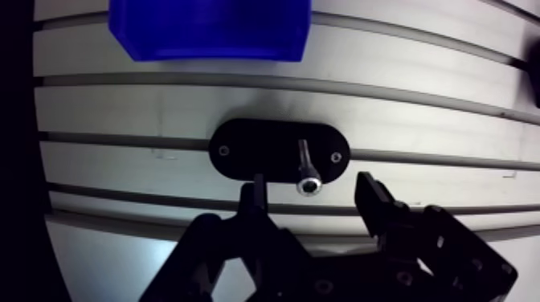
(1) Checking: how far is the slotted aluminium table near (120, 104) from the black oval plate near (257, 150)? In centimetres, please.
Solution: It's about 11.3 cm.
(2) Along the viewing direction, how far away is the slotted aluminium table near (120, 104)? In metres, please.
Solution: It's about 0.223 m away.
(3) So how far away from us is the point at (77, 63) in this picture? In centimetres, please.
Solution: Around 21.2 cm.
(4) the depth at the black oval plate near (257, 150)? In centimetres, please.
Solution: I'd estimate 21.7 cm.
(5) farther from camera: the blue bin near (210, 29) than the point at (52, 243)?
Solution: nope
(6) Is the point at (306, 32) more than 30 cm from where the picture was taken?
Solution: nope
